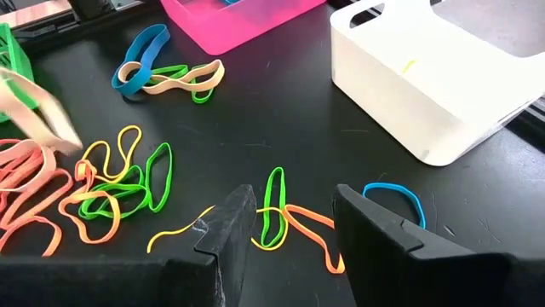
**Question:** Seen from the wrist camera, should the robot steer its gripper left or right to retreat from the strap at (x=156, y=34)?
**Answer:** Right

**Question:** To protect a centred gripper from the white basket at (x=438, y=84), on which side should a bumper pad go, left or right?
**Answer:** Right

